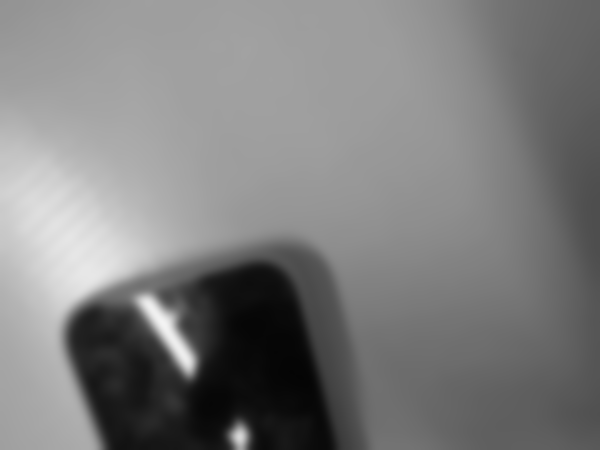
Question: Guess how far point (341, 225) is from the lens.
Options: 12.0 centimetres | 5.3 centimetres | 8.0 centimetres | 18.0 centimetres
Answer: 12.0 centimetres

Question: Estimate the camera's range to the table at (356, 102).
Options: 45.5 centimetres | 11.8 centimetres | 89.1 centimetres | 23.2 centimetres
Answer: 11.8 centimetres

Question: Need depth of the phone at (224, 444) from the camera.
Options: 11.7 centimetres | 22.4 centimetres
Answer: 11.7 centimetres

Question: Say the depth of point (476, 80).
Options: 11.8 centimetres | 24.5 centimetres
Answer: 11.8 centimetres

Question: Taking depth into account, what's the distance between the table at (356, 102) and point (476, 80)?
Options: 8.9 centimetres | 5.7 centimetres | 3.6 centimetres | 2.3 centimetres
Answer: 3.6 centimetres

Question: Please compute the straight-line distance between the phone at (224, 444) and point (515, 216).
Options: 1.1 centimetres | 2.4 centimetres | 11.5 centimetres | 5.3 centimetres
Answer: 11.5 centimetres

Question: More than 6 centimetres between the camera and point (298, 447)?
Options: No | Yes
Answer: Yes

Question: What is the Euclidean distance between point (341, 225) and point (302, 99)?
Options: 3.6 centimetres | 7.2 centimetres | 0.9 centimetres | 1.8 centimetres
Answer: 3.6 centimetres

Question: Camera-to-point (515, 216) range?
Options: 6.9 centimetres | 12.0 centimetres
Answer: 12.0 centimetres

